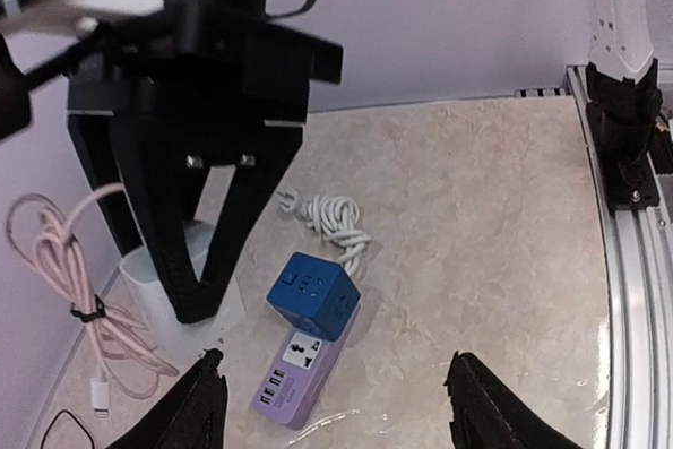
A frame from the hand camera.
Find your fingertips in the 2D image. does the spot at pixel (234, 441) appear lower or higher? Lower
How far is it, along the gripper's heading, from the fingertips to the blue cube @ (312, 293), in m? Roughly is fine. 0.21 m
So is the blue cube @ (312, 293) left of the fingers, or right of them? Left
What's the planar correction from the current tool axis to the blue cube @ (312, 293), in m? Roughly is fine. 0.02 m to the left, 0.16 m down
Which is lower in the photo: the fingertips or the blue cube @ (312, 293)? The fingertips
